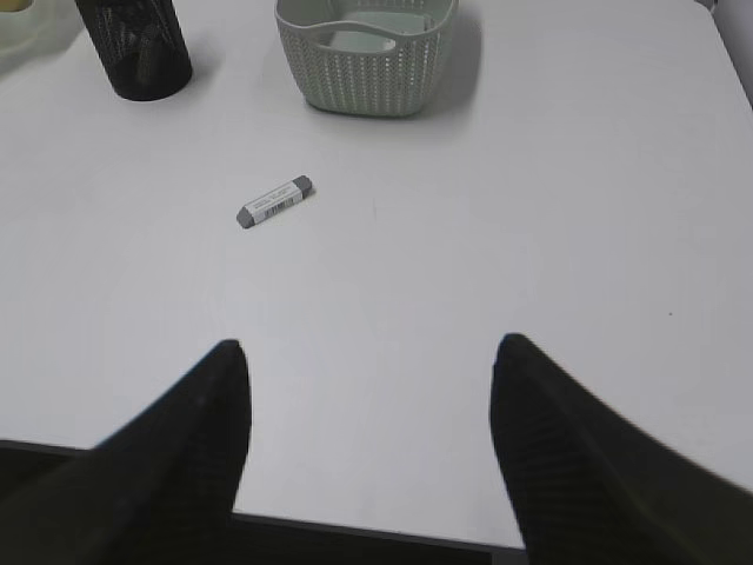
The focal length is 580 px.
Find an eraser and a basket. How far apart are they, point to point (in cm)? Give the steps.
Eraser: pixel (294, 191), depth ≈ 45.0 cm
Basket: pixel (367, 58), depth ≈ 46.4 cm
Offset across the image ≈ 12.2 cm
Depth offset = 46.4 - 45.0 = 1.4 cm
Distance = √(offset across the image² + depth offset²) = √(12.2² + 1.4²) = 12.3 cm
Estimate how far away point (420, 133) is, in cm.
50.4
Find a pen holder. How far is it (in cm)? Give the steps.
Pixel: (137, 38)
Edges: (99, 55), (179, 30)
Apparent size = √((179 - 99)² + (55 - 30)²) = 84 px
Physical size ≈ 7.3 cm
Distance = focal length × physical size / apparent size = 580 × 7.3 / 84 = 50.4 cm
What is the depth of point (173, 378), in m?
0.364
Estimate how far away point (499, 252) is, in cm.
42.1
